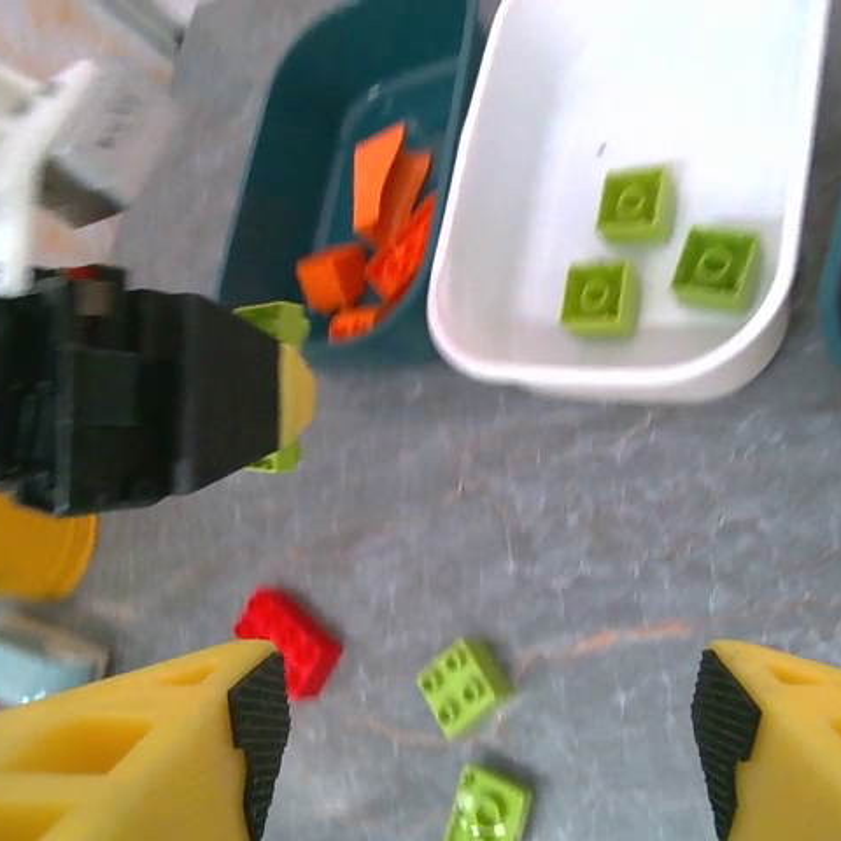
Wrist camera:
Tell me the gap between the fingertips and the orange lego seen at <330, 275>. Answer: Looks like 14.5 in.
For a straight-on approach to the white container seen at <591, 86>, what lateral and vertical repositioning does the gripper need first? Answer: You'd go 2.4 in to the right and 2.8 in up.
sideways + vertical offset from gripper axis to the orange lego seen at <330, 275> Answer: In gripper coordinates, pointing the fingers straight at the orange lego seen at <330, 275> calls for a shift of 3.9 in to the left and 1.4 in down.
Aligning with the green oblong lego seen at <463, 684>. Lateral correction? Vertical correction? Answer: Translate 0.4 in to the left and 6.7 in down.
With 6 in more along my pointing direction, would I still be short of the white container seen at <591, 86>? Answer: yes
